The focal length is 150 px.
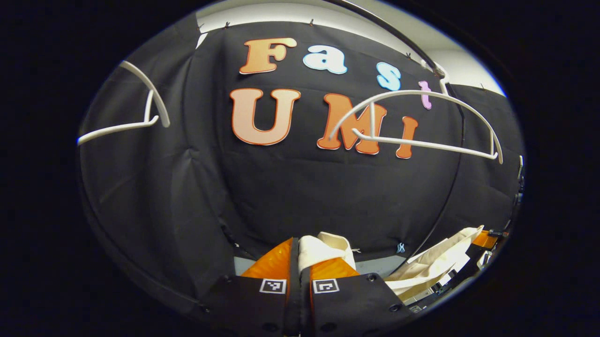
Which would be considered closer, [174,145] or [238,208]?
[174,145]

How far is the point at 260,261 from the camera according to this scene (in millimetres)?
91

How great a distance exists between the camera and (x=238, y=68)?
1.735 ft

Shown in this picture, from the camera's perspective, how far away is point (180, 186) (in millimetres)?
534

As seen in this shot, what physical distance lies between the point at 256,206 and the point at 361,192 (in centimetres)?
58.9

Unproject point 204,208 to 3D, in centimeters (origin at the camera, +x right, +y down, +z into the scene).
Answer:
(-52.2, 24.3, 68.5)

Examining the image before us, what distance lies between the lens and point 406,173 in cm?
71.1

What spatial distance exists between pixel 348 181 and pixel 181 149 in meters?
0.870

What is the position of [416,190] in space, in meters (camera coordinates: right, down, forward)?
(0.736, 0.154, 0.728)

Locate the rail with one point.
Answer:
[411, 47]

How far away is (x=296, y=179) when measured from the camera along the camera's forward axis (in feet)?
2.448

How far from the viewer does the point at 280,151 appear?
69.4 cm

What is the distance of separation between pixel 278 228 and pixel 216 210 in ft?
1.306

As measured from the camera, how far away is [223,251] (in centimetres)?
76.3

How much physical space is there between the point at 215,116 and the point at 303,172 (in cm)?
54.9

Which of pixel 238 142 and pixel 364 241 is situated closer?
pixel 238 142

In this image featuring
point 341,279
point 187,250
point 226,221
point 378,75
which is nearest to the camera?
point 341,279

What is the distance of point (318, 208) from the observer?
0.819 m
